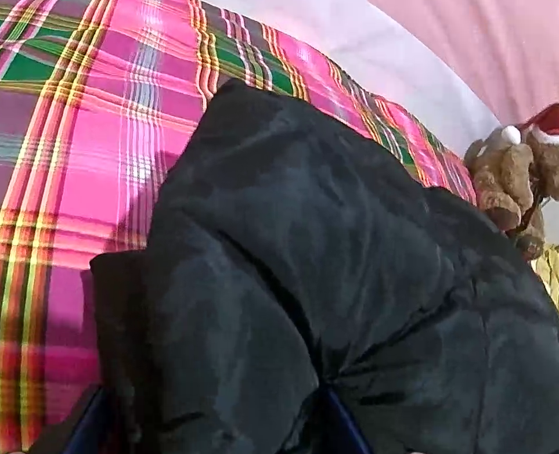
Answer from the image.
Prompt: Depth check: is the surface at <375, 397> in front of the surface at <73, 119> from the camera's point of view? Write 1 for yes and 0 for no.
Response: 1

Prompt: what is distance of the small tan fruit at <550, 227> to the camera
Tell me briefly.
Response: I don't see any small tan fruit in this image.

